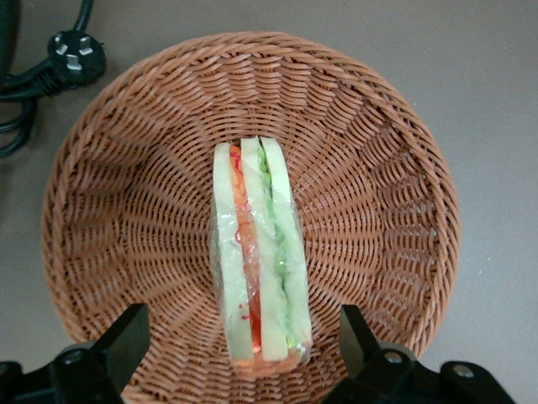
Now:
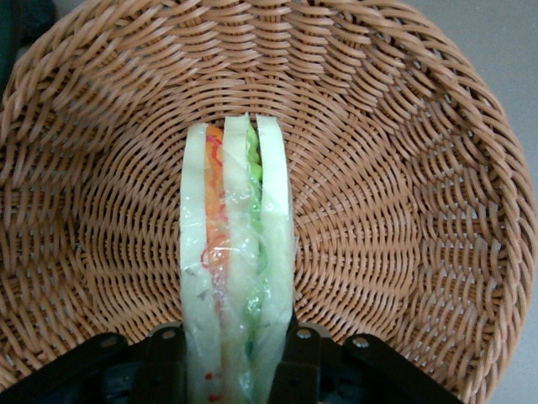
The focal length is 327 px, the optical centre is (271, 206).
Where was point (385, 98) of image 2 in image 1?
[352, 124]
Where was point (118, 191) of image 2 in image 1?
[152, 194]
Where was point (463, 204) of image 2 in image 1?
[410, 203]
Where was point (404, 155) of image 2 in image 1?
[369, 165]
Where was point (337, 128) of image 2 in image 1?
[317, 146]
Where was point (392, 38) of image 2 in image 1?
[351, 85]
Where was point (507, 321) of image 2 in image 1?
[439, 287]
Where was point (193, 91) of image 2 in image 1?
[209, 119]
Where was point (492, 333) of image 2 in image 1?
[429, 297]
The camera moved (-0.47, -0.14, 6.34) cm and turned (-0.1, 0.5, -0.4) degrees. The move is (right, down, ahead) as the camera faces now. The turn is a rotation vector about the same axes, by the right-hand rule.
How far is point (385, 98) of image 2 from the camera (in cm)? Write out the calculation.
In image 1: (352, 124)
Lens distortion: small
With the camera's turn undone = (352, 124) rotated by (0.1, -0.5, 0.4) degrees = (350, 124)
Shift in x = 350 - 385 = -35 px
Pixels from centre = 350 - 271 = 79 px
Depth = (focal length * move right - pixels from centre * move ahead) / shift = (327 * (-0.47) - 79 * 6.34) / (-35) = (-153.69 - 500.86) / (-35) = -654.55 / (-35) = 18.7 cm
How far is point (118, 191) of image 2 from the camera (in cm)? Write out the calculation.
In image 1: (152, 194)
Lens distortion: small
With the camera's turn undone = (152, 194) rotated by (0.1, -0.5, 0.4) degrees = (149, 193)
Shift in x = 149 - 118 = 31 px
Pixels from centre = 149 - 271 = -122 px
Depth = (focal length * move right - pixels from centre * move ahead) / shift = (327 * (-0.47) - (-122) * 6.34) / 31 = (-153.69 - (-773.48)) / 31 = 619.79 / 31 = 20.0 cm
